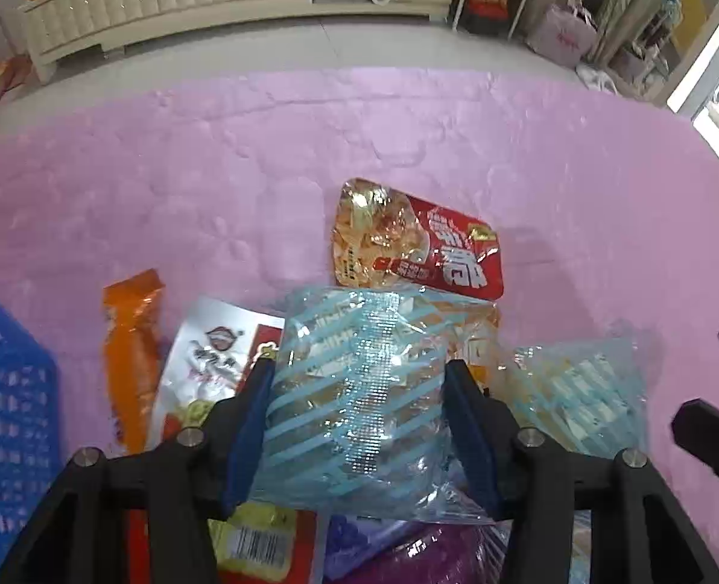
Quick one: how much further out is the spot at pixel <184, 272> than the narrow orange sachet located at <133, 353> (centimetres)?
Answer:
About 2.4 cm further away.
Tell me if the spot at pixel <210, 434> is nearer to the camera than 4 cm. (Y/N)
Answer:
N
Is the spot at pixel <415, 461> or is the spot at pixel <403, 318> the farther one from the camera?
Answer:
My answer is the spot at pixel <403, 318>.
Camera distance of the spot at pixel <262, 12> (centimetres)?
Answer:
Depth: 101.0 cm.
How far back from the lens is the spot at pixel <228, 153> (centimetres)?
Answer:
The spot at pixel <228, 153> sits about 16.9 cm away.
